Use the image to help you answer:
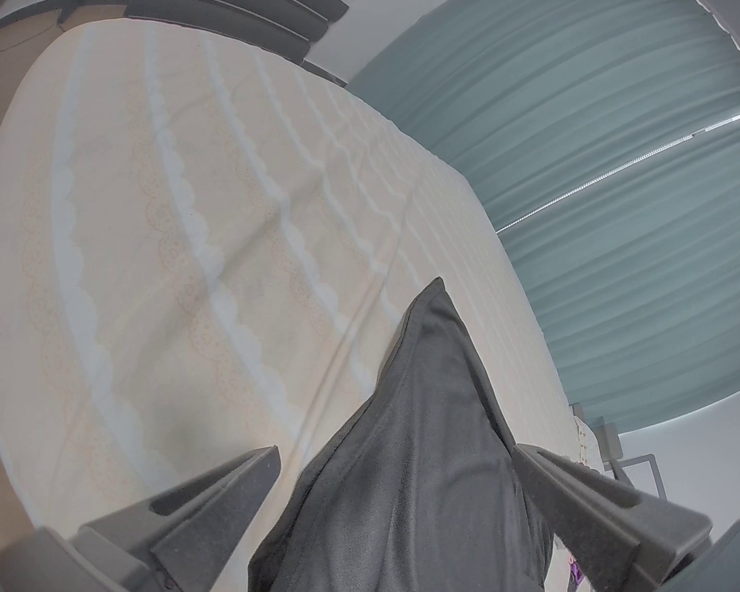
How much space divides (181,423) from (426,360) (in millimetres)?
218

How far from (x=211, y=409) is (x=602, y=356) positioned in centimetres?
188.3

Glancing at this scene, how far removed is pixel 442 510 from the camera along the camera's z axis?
0.17 m

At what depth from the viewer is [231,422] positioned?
0.374 feet

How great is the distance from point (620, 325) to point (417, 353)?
65.38 inches

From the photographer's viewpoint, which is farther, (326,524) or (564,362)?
(564,362)

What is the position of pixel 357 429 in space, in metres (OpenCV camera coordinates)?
(-0.010, 0.091, 0.159)

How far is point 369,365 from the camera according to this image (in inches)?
7.84

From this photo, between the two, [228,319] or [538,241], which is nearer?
[228,319]

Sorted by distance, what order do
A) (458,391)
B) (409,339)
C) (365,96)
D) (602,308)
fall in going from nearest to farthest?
(409,339) < (458,391) < (602,308) < (365,96)

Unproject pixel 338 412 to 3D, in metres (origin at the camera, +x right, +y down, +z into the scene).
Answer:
(-0.022, 0.078, 0.161)

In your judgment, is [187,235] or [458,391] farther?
[458,391]

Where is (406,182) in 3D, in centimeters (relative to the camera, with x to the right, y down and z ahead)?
(6.3, -21.1, 45.2)

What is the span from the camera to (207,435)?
10.3cm

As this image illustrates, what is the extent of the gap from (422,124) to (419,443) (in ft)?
6.17

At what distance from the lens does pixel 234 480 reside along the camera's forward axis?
0.06 m

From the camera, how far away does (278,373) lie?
0.476 ft

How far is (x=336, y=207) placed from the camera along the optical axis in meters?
0.26

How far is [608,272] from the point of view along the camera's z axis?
108.4 cm

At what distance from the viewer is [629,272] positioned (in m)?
1.01

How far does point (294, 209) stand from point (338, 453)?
7.58 inches

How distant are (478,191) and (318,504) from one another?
1.67 meters

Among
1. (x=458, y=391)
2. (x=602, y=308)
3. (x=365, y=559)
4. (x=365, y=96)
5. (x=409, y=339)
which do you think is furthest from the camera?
(x=365, y=96)
